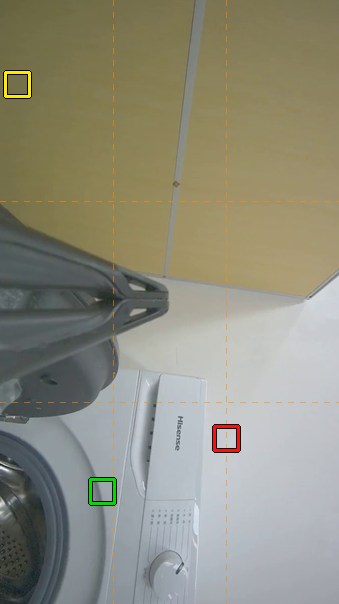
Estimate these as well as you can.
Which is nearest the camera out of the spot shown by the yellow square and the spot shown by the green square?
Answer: the spot shown by the green square
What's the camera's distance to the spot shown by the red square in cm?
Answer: 92.0 cm
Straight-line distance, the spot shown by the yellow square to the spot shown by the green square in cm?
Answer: 84.9 cm
